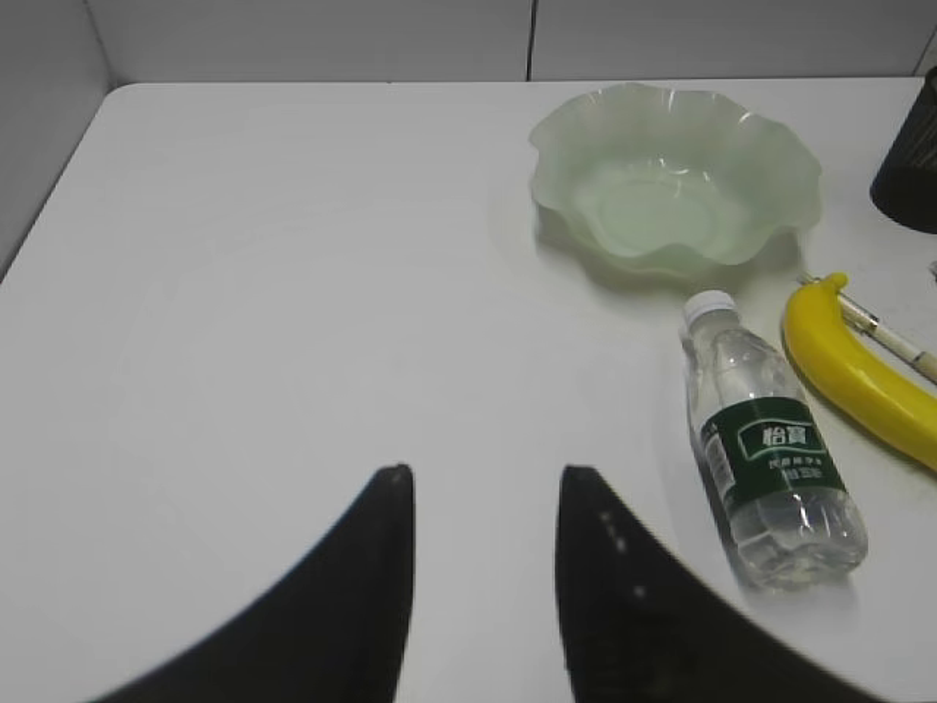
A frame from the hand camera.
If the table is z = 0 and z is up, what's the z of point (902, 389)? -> 31 millimetres
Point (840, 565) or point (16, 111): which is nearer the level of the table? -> point (840, 565)
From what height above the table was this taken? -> 346 millimetres
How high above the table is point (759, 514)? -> 45 millimetres
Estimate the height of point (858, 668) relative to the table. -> 0 millimetres
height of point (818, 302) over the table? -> 24 millimetres
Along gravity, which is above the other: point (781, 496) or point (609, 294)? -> point (781, 496)
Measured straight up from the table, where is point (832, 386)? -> 16 millimetres
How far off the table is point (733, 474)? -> 42 millimetres
